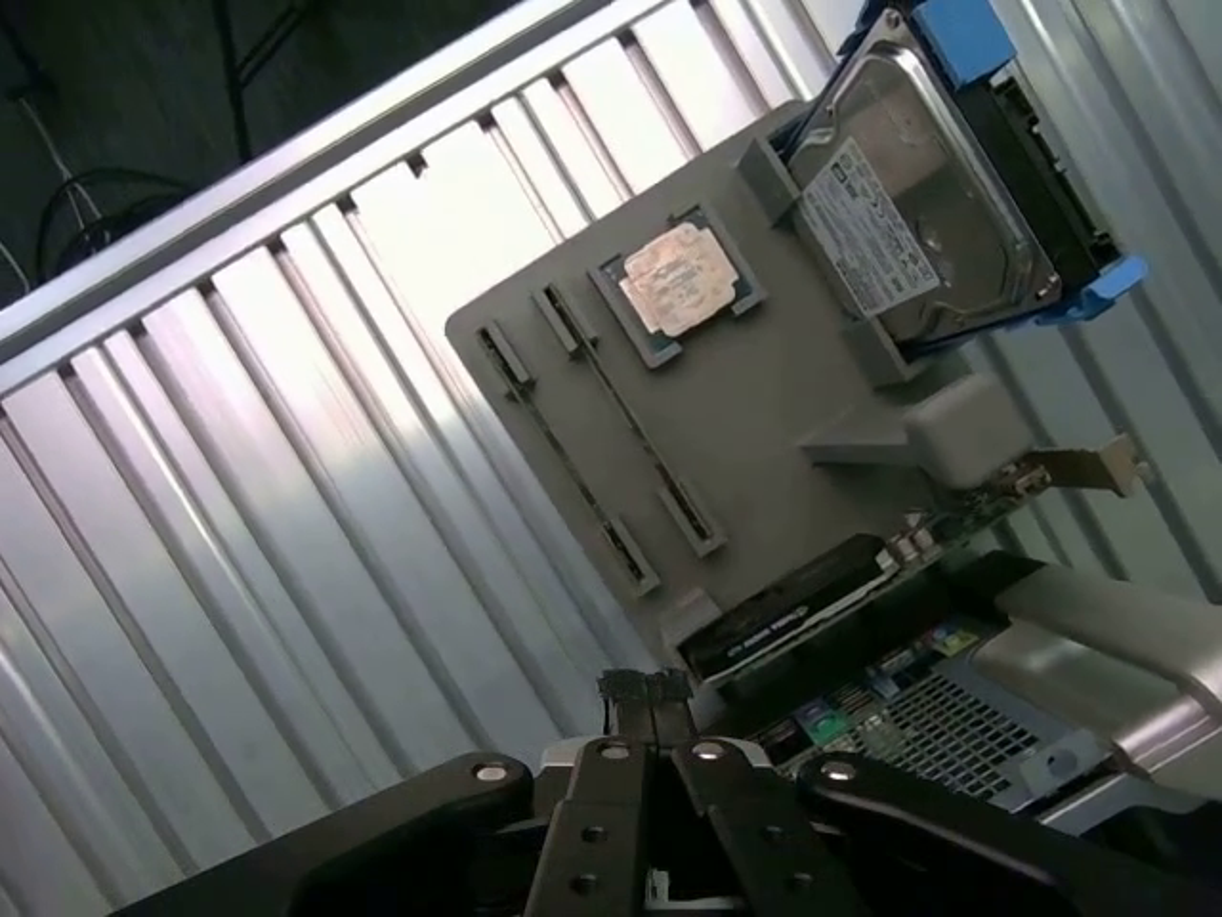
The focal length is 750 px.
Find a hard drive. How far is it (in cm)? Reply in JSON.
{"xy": [923, 239], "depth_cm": 26.0}
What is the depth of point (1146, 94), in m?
0.37
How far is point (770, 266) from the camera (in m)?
0.36
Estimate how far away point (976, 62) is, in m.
0.21
